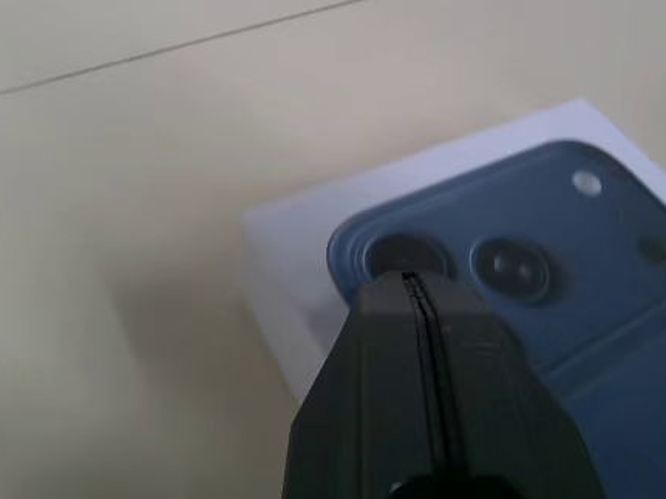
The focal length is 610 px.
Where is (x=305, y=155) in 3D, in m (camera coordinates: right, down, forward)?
(-0.006, -0.021, 0.135)

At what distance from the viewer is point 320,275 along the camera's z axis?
0.113 meters

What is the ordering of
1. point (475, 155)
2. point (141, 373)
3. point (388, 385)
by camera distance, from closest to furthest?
1. point (388, 385)
2. point (141, 373)
3. point (475, 155)

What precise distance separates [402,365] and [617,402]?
6.0 cm

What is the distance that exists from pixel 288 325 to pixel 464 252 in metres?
0.037

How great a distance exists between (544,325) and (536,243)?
0.77 inches

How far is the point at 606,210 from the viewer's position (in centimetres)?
13.0

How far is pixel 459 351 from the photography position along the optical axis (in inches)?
2.71

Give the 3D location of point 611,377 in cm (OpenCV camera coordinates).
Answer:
(5.1, 2.3, 11.0)

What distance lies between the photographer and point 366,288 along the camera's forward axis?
0.092 m

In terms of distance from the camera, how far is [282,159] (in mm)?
134

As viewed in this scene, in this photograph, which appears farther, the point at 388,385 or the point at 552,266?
the point at 552,266

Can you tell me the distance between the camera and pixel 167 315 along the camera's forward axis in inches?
4.42

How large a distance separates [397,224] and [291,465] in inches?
2.57

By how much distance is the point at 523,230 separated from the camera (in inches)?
4.93

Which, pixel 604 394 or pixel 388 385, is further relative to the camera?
pixel 604 394

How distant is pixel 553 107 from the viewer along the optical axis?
0.156 meters

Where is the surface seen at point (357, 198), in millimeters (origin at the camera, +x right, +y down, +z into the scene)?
(5, -11, 127)

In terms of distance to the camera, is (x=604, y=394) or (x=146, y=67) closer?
(x=604, y=394)

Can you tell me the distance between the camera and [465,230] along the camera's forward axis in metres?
0.122

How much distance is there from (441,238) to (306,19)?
0.282ft

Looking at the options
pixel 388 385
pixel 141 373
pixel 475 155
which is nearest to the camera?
pixel 388 385

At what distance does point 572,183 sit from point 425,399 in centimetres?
8.8
